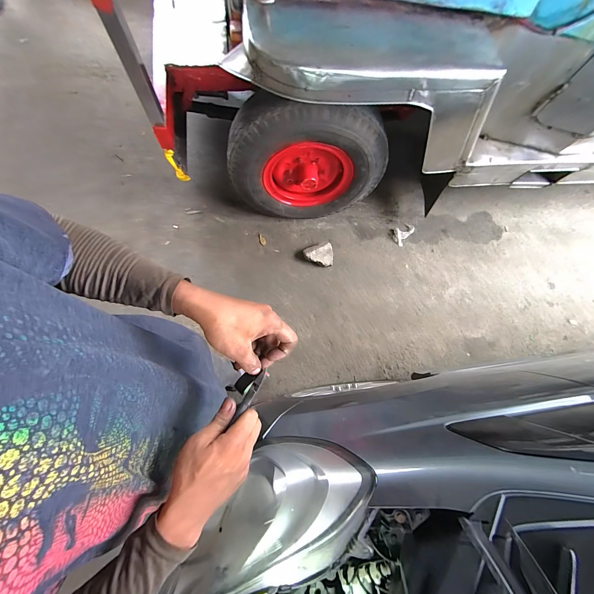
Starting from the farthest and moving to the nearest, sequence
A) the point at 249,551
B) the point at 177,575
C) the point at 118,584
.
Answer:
the point at 177,575 → the point at 249,551 → the point at 118,584

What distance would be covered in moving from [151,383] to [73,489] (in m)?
0.113

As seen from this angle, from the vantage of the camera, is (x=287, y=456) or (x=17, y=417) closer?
(x=17, y=417)

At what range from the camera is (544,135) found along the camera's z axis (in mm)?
1269

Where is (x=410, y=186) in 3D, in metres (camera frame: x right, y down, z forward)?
(0.780, -0.760, 1.833)

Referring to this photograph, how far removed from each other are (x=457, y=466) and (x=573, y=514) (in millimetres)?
146

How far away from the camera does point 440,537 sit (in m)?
0.433

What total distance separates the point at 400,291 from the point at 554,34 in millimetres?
1154

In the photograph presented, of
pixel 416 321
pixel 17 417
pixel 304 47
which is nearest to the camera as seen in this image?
pixel 17 417

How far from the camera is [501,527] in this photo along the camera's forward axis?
0.414m

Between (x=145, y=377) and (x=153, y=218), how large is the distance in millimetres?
1575

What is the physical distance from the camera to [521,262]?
1.827 meters

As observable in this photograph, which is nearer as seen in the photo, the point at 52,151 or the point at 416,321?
the point at 416,321

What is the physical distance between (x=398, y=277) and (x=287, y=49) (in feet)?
4.106

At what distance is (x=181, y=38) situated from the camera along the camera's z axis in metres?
1.282

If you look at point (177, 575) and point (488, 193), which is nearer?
point (177, 575)

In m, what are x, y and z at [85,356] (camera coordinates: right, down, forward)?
(-0.181, 0.051, 0.227)

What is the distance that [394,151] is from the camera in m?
1.692

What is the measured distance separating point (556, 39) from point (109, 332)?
1.582 meters

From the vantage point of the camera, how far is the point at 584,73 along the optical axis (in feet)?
3.303

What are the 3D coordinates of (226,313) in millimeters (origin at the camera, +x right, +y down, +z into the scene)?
(-85, 19, 320)

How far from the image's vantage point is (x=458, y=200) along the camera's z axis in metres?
1.892

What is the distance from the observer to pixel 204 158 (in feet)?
5.775
